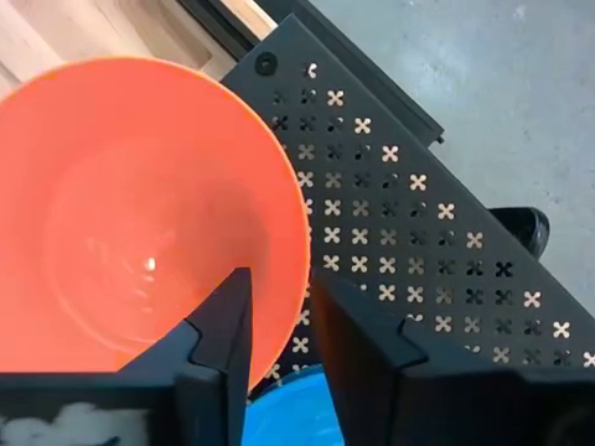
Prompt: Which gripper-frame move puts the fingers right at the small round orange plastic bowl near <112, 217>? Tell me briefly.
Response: Should be 65mm left, 3mm up and 51mm forward.

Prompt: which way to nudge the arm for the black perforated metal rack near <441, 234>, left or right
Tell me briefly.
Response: Looks like right.

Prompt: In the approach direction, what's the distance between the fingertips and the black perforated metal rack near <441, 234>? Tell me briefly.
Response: Still 53mm.

